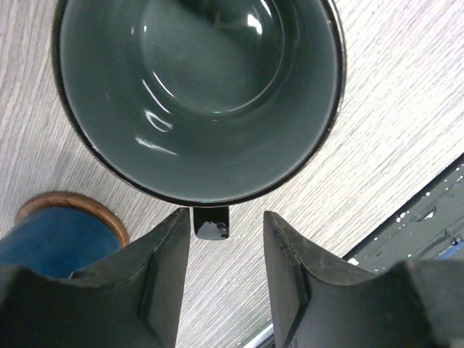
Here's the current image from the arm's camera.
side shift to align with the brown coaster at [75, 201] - Left by 11.2 centimetres.
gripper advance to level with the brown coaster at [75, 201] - 5.2 centimetres.
